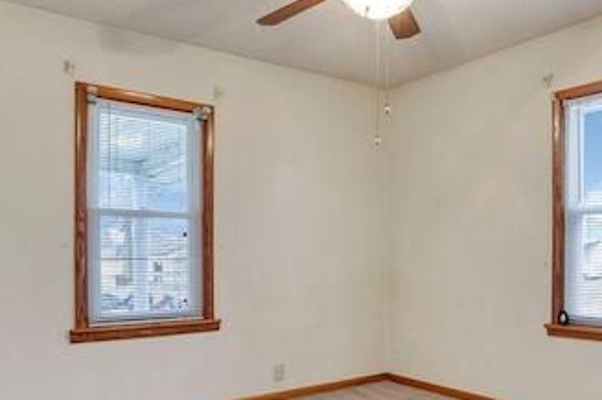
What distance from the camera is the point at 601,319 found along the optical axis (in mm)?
3373

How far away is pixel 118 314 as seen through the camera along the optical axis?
394 centimetres

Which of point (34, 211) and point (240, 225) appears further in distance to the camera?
point (240, 225)

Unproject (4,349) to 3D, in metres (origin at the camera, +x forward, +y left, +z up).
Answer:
(3.57, 1.71, -0.89)

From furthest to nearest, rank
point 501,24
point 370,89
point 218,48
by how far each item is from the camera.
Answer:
point 370,89 → point 218,48 → point 501,24

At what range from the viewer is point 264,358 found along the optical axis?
442 centimetres

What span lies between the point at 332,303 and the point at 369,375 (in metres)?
0.76

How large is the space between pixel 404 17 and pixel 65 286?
2.59m

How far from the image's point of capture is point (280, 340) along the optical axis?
14.8 ft

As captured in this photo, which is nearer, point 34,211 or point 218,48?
point 34,211

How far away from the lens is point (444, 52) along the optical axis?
4241 mm

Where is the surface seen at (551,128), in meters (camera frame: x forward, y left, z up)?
(3.73, -1.70, 0.49)

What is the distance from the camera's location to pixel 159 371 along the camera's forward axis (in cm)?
401

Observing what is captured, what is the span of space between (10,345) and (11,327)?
11cm

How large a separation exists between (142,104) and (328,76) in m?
1.59

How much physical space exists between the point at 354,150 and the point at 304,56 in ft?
3.19

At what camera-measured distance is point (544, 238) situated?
147 inches

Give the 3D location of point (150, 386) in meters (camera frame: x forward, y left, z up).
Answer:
(3.98, 1.00, -1.27)

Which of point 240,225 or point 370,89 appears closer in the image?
point 240,225

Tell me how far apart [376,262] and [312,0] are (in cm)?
279

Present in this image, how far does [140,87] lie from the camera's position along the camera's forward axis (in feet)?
13.5

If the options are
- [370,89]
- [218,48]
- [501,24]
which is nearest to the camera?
[501,24]

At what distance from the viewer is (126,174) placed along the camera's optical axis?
159 inches
